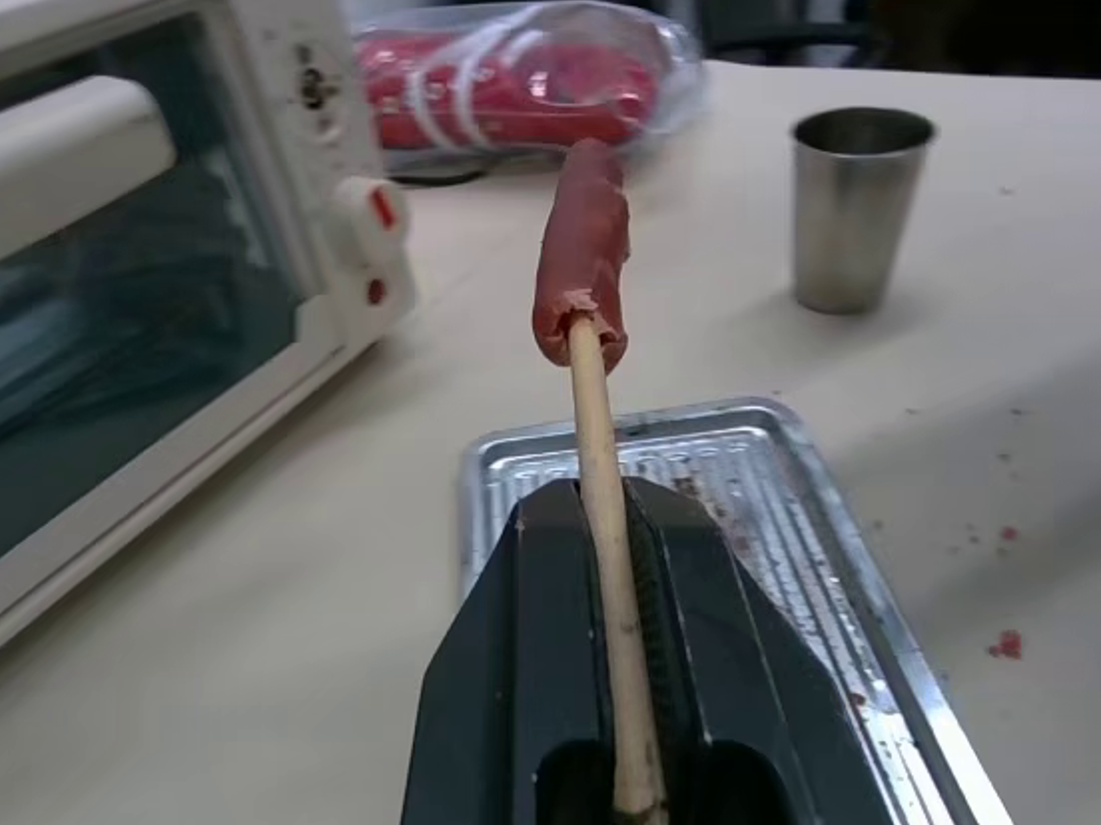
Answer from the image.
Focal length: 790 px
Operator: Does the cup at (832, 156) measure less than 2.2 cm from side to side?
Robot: no
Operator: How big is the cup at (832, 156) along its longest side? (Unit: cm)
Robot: Maybe 9.6 cm.
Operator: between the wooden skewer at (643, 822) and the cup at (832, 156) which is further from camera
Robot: It would be the cup.
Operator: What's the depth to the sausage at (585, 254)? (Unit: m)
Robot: Roughly 0.131 m.
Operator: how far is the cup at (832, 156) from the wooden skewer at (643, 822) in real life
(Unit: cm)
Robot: It's about 34.2 cm.
